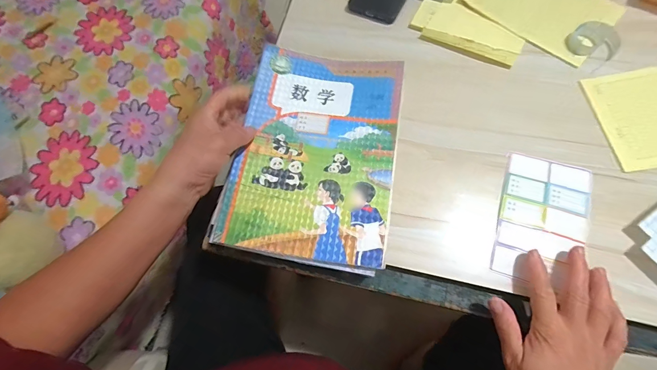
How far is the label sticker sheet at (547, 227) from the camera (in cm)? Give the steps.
Edges: (546, 160), (523, 281)
Physical size ≈ 13.7 cm
Size in pixels = sqrt((546 - 523)^2 + (281 - 160)^2) = 123 px
Focal length ≈ 320 px
Distance = focal length * physical size / size in pixels = 320 * 13.7 / 123 = 35.6 cm
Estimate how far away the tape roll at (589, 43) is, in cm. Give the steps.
Edges: (565, 40), (620, 40)
Physical size ≈ 7.5 cm
Size in pixels = 620 - 565 = 55 px
Distance = focal length * physical size / size in pixels = 320 * 7.5 / 55 = 43.6 cm
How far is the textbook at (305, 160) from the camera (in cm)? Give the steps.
Edges: (313, 56), (283, 263)
Physical size ≈ 24.6 cm
Size in pixels = sqrt((313 - 283)^2 + (263 - 56)^2) = 209 px
Distance = focal length * physical size / size in pixels = 320 * 24.6 / 209 = 37.7 cm
